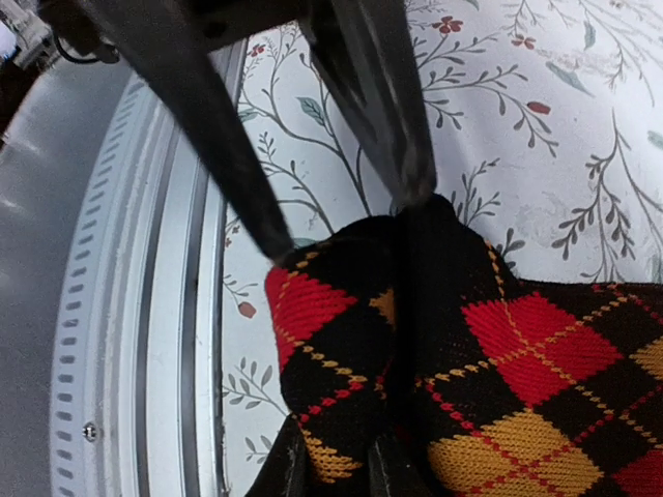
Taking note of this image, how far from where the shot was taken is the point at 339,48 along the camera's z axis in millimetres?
83

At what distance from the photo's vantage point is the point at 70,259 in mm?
188

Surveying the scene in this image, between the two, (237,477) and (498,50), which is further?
(498,50)

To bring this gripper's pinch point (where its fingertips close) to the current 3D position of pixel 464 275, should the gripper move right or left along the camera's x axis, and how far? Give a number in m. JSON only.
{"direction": "right", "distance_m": 0.035}

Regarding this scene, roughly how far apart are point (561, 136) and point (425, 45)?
9.3cm

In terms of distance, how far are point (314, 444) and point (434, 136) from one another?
127 mm

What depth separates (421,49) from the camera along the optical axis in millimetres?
171

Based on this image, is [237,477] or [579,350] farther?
[237,477]

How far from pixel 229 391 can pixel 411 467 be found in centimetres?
8.5

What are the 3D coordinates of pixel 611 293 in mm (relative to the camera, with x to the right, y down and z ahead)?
(87, 15, 86)

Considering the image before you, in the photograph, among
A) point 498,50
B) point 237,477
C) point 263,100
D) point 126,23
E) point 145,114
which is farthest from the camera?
point 145,114

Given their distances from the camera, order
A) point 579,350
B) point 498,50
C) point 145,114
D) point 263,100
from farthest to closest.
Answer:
1. point 145,114
2. point 263,100
3. point 498,50
4. point 579,350

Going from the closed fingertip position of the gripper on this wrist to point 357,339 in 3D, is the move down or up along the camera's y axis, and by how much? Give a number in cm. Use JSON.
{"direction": "up", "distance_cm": 3.1}

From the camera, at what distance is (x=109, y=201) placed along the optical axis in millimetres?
196

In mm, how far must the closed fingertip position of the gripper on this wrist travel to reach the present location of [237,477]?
53

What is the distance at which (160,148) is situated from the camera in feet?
0.66

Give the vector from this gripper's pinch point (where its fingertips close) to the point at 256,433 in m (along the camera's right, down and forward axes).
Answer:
(-0.030, 0.016, 0.022)

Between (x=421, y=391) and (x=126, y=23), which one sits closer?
(x=126, y=23)

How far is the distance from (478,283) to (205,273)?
113 mm

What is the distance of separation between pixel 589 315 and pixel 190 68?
0.12 m

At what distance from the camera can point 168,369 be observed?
0.14 meters

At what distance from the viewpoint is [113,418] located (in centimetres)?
13.3

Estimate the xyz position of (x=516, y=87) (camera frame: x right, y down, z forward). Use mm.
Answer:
(88, -76, 142)

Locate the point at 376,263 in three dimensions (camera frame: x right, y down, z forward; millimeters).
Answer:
(11, 4, 90)

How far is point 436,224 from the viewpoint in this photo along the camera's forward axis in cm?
10.0

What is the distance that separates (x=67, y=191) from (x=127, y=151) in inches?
2.89

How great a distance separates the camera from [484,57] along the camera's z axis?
0.510 ft
